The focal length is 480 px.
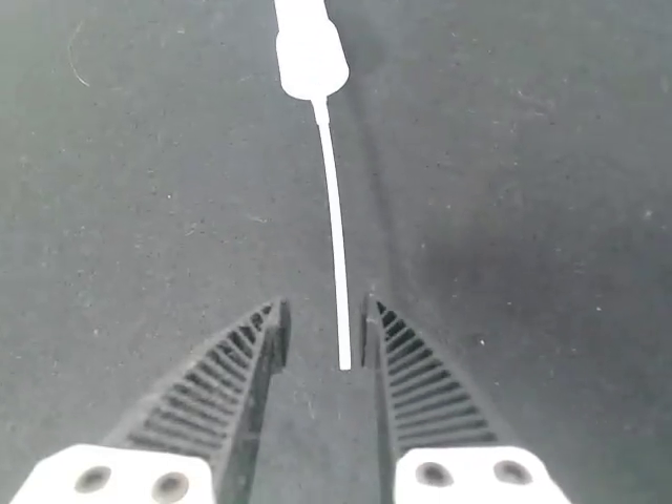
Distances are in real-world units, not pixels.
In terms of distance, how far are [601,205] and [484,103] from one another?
0.047m

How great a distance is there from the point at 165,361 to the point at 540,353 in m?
0.130

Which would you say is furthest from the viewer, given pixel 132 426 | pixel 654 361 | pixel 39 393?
pixel 39 393

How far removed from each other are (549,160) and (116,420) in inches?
7.09

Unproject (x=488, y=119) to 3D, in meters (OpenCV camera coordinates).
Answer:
(0.051, -0.040, 0.152)

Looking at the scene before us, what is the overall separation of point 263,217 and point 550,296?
9.9 centimetres

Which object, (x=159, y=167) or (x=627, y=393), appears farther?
(x=159, y=167)

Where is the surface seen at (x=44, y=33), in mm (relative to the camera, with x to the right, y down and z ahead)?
(-135, -101, 226)

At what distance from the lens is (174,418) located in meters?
0.088

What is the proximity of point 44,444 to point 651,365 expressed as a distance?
0.222 meters

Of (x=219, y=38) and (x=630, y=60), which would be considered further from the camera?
(x=219, y=38)

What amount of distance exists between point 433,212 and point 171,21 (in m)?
0.137

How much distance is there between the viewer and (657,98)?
0.137 m

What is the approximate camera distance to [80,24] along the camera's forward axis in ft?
0.715

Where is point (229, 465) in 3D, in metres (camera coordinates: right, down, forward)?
(-0.017, 0.037, 0.081)

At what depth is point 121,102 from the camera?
204 millimetres

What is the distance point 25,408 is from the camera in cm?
20.4

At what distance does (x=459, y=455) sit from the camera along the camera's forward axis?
7.8 centimetres

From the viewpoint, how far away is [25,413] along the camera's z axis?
20.4cm

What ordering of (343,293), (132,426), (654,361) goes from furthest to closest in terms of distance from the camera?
(343,293) > (654,361) > (132,426)

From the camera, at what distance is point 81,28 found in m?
0.217

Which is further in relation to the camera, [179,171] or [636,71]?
[179,171]

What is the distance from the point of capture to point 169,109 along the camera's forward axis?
0.195 m
